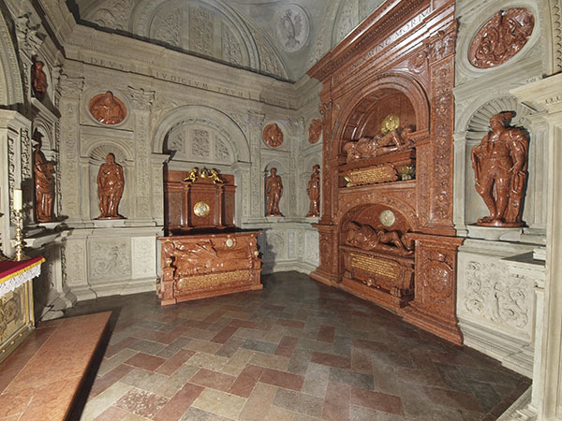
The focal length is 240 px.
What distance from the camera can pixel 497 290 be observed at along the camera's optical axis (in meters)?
2.90

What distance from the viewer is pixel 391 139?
171 inches

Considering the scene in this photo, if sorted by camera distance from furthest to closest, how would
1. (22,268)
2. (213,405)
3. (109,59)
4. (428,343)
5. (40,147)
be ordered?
(109,59), (40,147), (428,343), (22,268), (213,405)

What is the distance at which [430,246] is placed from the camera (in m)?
3.54

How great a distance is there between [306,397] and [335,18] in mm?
6871

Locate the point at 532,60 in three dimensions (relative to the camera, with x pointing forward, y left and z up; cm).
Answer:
(258, -265, 159)

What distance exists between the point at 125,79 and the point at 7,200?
10.5 feet

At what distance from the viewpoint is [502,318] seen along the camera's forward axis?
9.30ft

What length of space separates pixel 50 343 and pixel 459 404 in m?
4.21

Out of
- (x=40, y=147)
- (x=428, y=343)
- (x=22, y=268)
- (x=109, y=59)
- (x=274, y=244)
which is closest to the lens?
(x=22, y=268)

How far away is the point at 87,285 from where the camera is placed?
4617 mm

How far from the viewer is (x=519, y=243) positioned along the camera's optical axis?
2764mm

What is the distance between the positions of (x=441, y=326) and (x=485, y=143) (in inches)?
95.4

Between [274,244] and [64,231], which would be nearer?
[64,231]

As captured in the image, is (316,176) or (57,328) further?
(316,176)

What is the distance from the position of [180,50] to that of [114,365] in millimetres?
6101

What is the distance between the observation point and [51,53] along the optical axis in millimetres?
4141

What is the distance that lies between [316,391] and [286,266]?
431cm

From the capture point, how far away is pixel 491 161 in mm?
2941

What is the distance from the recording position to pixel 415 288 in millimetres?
3783

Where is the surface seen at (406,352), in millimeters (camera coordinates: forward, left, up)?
(2873, -1482, -1669)

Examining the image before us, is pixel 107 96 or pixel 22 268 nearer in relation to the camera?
pixel 22 268

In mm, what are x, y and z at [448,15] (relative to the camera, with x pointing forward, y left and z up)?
(3309, -2265, 2646)
